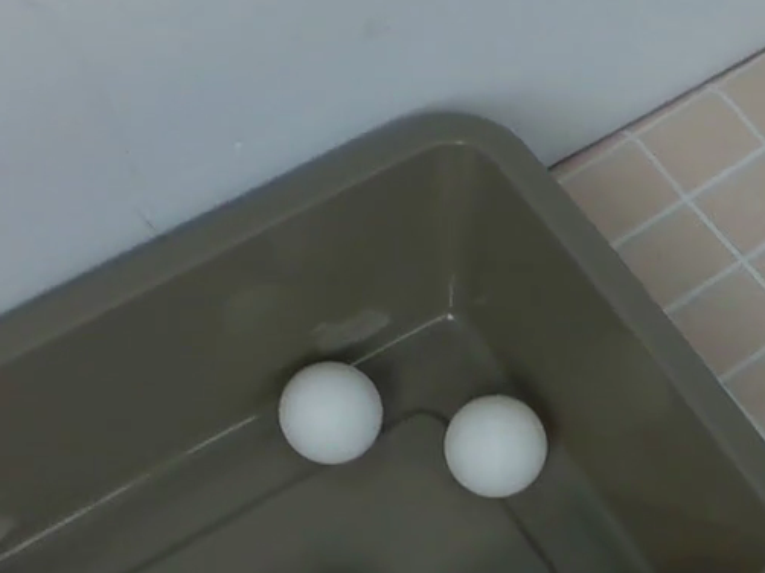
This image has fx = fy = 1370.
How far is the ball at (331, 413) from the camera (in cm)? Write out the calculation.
Actual size ≈ 3.9 cm
Opposite edges: (294, 376), (366, 448)
Apparent size = √((366 − 294)² + (448 − 376)²) = 102 px
Distance = focal length × actual size ÷ apparent size = 1370 × 3.9 ÷ 102 = 52.4 cm
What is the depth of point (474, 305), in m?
0.572
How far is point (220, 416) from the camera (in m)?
0.548
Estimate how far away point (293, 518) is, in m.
0.542
